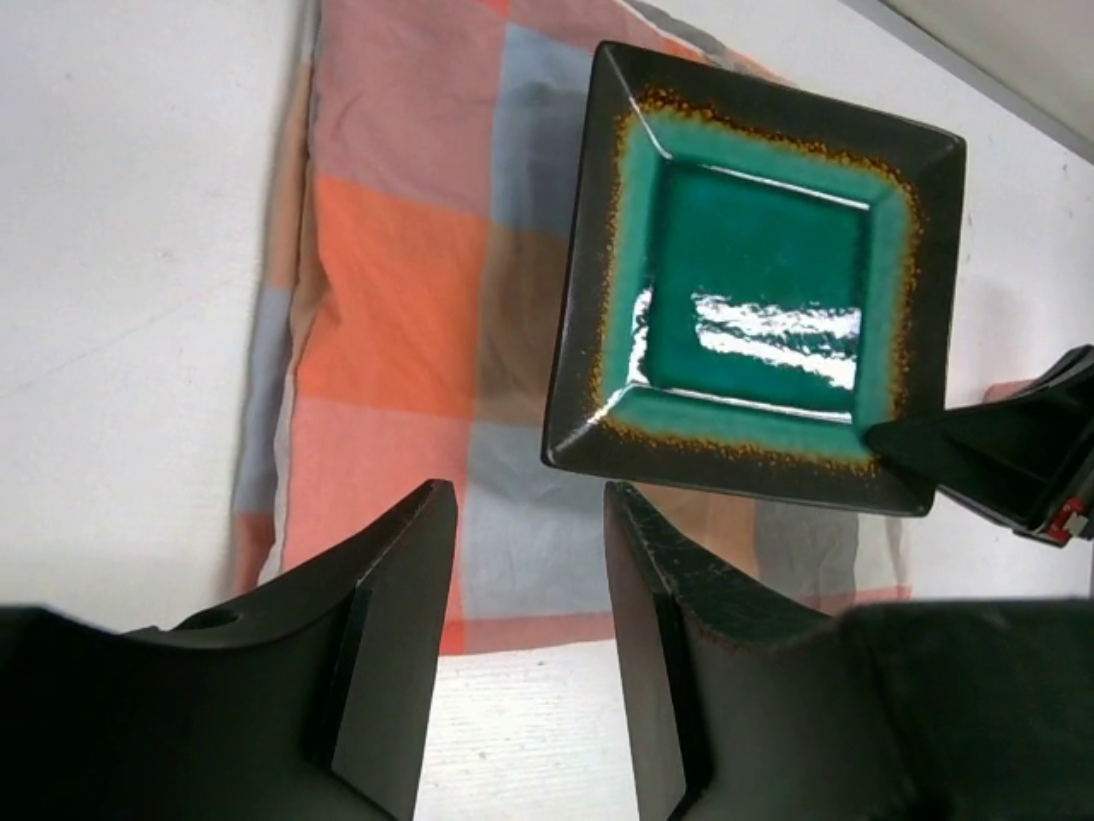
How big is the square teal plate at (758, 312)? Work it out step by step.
Actual size: about 20.0 cm
Edges: (734, 492), (788, 88)
Apparent size = sqrt((788 - 734)^2 + (492 - 88)^2) = 408 px
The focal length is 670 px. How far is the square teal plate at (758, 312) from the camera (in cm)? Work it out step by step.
Depth = focal length * actual size / apparent size = 670 * 20.0 / 408 = 32.8 cm
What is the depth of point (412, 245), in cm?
32.5
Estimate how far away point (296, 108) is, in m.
0.304
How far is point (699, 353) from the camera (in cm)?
32.8
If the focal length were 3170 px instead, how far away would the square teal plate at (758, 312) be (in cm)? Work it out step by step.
Depth = focal length * actual size / apparent size = 3170 * 20.0 / 408 = 155.4 cm
